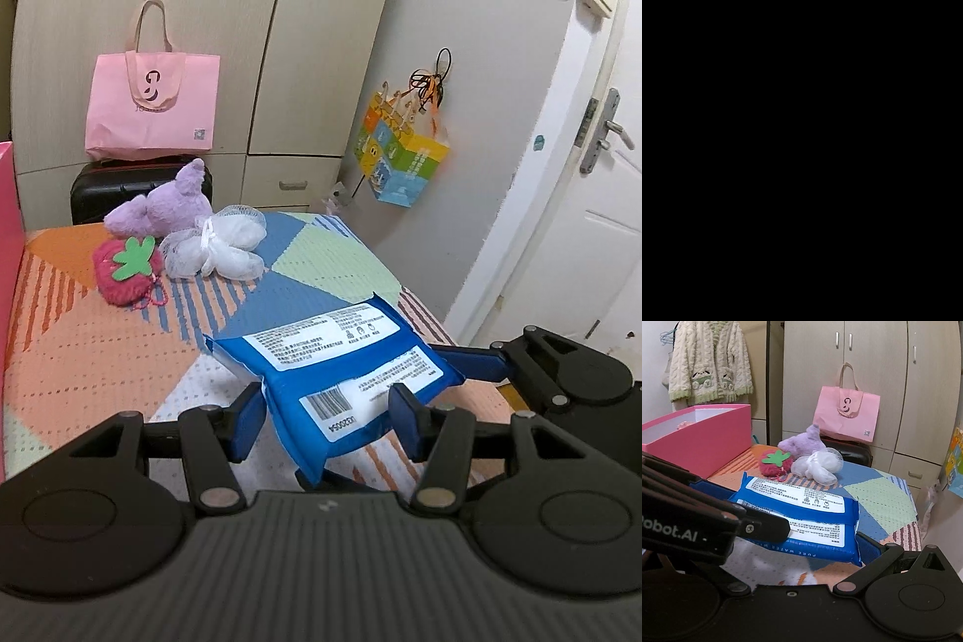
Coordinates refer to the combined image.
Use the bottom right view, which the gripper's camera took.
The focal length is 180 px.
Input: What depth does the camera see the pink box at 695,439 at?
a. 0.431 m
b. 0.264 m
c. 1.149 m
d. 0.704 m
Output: b
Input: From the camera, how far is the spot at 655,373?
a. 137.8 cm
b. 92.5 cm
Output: b
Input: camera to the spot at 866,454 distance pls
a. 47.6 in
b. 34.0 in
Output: b
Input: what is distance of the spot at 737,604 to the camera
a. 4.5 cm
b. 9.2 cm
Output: a
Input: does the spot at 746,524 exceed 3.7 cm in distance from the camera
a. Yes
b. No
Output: a
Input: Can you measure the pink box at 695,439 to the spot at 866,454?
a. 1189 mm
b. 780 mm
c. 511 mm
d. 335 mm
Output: b
